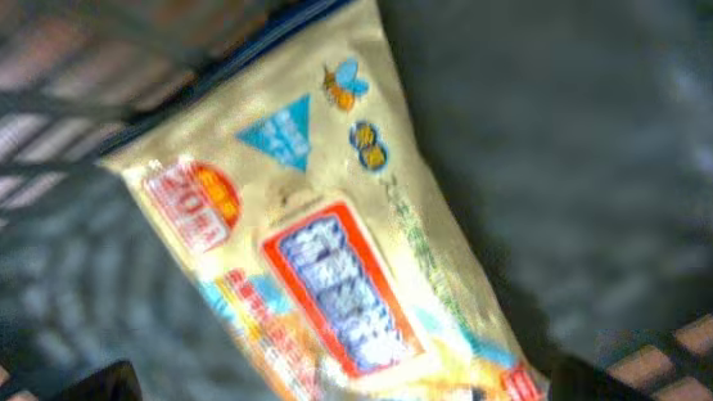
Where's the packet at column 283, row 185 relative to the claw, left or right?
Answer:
left
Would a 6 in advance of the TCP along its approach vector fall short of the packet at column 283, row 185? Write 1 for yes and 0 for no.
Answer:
0
